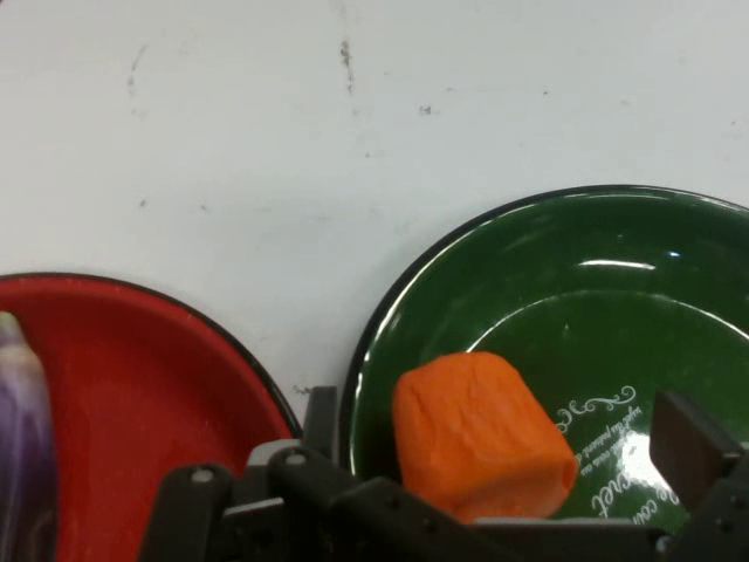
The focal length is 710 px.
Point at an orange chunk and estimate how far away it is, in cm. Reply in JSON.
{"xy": [481, 440], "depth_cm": 21.9}
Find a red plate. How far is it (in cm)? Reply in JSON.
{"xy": [141, 388], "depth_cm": 28.7}
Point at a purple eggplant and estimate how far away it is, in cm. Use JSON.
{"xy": [22, 433], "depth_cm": 25.2}
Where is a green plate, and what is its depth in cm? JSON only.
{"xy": [657, 269], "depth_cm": 29.8}
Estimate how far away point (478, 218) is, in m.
0.29
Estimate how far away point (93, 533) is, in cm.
26.7
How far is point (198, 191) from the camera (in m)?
0.34
